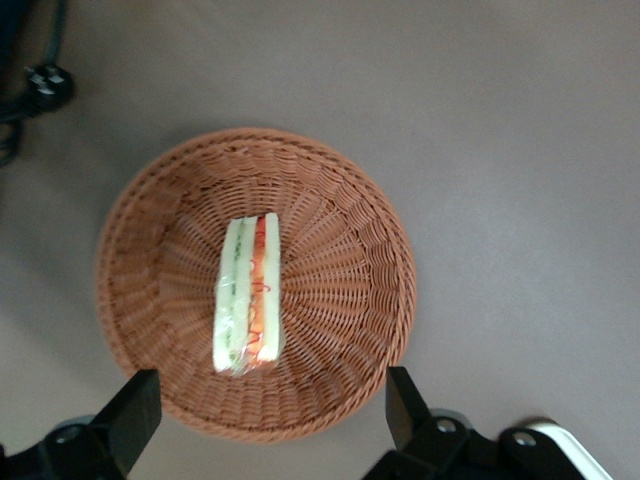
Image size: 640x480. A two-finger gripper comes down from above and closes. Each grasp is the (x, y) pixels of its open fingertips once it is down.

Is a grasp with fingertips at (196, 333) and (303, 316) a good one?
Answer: Yes

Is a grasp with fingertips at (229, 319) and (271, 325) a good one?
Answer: No

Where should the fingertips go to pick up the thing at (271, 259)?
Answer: [[203, 302], [297, 317]]

